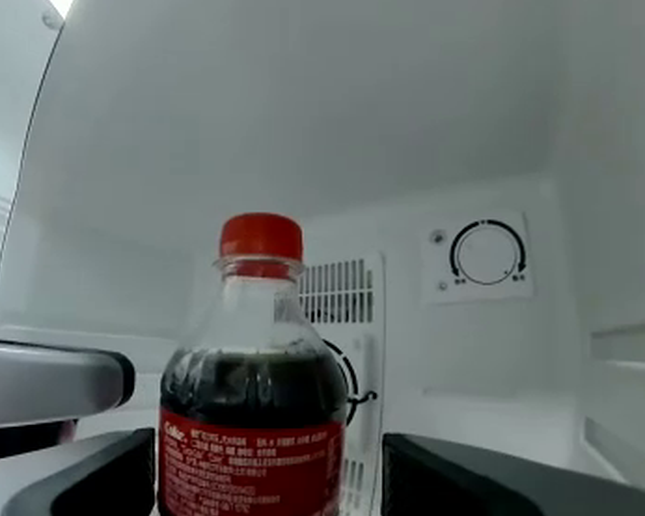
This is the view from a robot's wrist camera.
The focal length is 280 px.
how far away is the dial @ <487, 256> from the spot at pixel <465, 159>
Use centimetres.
5.7 cm
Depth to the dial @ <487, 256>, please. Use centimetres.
Maybe 16.4 cm.
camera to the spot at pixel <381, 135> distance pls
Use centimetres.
Close to 15.0 cm.
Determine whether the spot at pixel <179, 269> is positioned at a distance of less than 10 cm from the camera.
no
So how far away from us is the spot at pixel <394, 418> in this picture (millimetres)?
164 mm from the camera.
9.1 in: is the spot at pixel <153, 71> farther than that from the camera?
no
